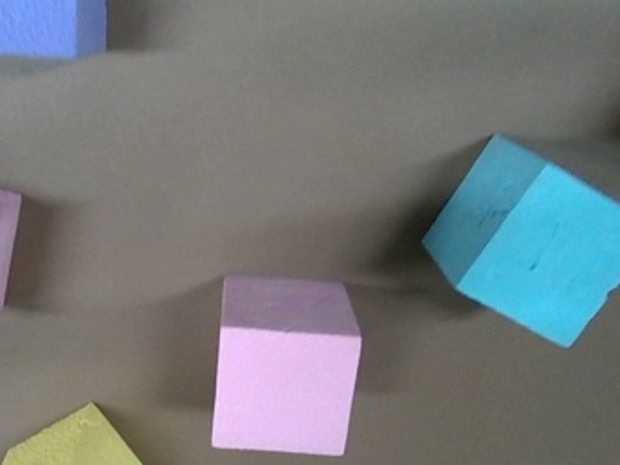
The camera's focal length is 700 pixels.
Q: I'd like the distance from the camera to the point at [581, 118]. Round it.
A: Roughly 13 inches.
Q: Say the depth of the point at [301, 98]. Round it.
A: Roughly 13 inches.
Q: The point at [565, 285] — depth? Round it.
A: Roughly 12 inches.
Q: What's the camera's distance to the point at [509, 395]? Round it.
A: Roughly 15 inches.
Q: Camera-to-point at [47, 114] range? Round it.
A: Roughly 12 inches.
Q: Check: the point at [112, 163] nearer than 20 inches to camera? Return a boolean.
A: True
